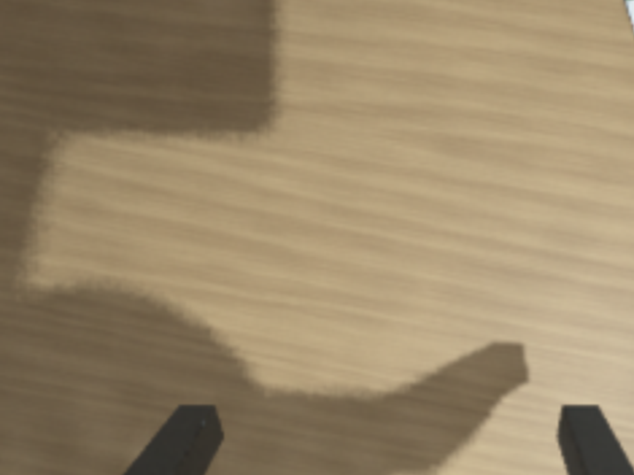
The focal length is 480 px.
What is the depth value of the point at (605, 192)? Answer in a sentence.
The camera depth at the point at (605, 192) is 110 millimeters.
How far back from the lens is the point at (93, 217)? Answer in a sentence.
From where the picture was taken, the point at (93, 217) is about 149 millimeters away.
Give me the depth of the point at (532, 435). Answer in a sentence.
The camera depth at the point at (532, 435) is 111 millimeters.
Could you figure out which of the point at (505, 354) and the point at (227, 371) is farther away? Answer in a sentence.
Of the point at (505, 354) and the point at (227, 371), the more distant from the viewpoint is the point at (227, 371).
